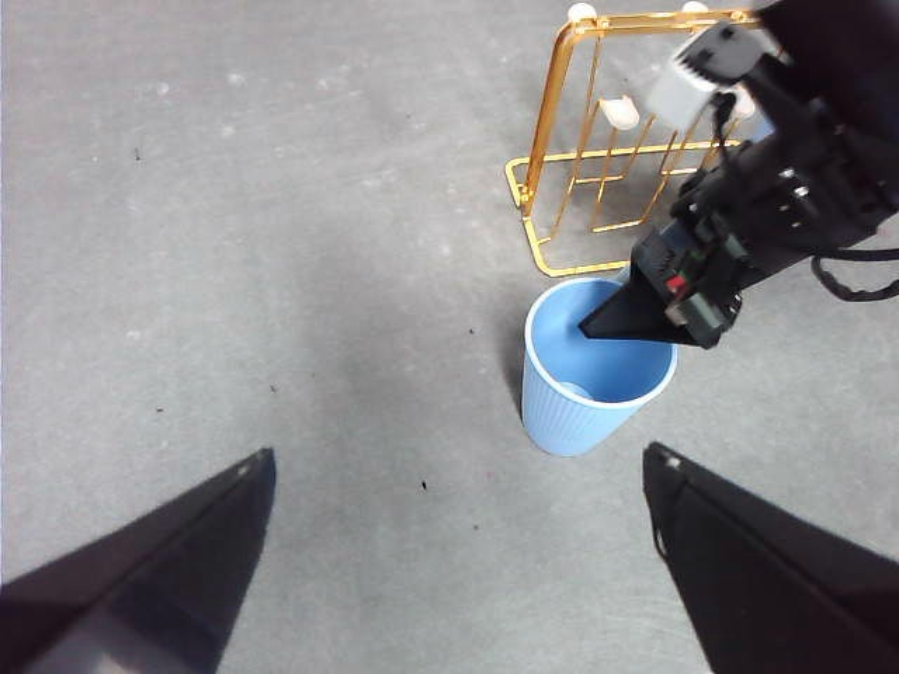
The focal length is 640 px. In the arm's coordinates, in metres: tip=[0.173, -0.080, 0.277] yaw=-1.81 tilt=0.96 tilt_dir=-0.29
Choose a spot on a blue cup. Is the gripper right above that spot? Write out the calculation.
Blue cup: pixel (594, 382)
Going straight down, the gripper lands at: (426, 662)
Offset right in the picture: about 0.108 m
Offset up in the picture: about 0.163 m
Picture right, in the arm's axes = (cos(yaw), sin(yaw)) = (cos(-1.81), sin(-1.81)) = (-0.237, -0.972)
Picture up, in the arm's axes = (-sin(yaw), cos(yaw)) = (0.972, -0.237)
Move = offset right * picture right + offset up * picture up = 0.108 * (-0.237, -0.972) + 0.163 * (0.972, -0.237) = (0.133, -0.144) m
Target = tip + move = (0.173, -0.080) + (0.133, -0.144) = (0.306, -0.224) m
Length of the move = sqrt(0.133^2 + (-0.144)^2) = 0.196 m
Lined up (within 0.02 m)? 0.196 >= 0.02, so no
